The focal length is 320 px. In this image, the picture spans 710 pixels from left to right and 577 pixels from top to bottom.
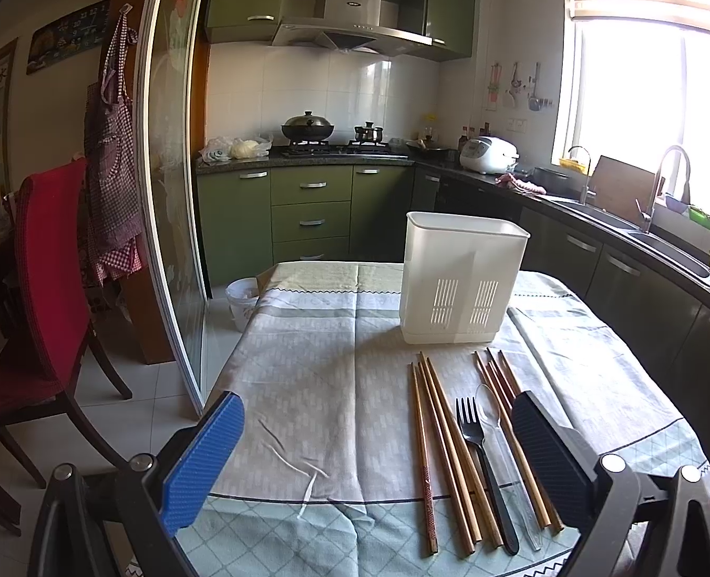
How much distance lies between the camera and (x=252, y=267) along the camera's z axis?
1883 millimetres

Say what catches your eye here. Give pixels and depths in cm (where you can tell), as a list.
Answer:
- red chair (48,286)
- pale patterned cloth (338,381): 34.9 cm
- white slotted utensil holder (461,282): 36.8 cm
- small white bin (242,302): 153.3 cm
- glass sliding door (172,197)
- clear plastic spoon (500,450)

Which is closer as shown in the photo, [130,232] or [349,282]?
[349,282]

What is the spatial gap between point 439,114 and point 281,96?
1208 mm

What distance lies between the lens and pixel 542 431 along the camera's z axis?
0.264 feet

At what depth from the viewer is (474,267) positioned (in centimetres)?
35.8

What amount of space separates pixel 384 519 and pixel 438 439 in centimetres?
10.1

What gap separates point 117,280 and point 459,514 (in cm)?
142.8

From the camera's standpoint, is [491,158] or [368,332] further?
[491,158]

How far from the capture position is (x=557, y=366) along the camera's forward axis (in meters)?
0.369

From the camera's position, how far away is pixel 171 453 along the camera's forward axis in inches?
2.78

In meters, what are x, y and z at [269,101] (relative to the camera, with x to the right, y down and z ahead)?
(-0.600, -1.287, 1.904)

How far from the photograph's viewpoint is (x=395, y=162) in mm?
1841

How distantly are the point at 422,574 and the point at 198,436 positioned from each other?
205 mm

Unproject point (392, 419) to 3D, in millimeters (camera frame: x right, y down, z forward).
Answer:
(36, 131, 305)

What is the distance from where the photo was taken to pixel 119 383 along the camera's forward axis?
107.1 cm

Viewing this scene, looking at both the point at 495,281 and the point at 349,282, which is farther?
the point at 349,282

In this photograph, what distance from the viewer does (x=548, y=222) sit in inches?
41.13
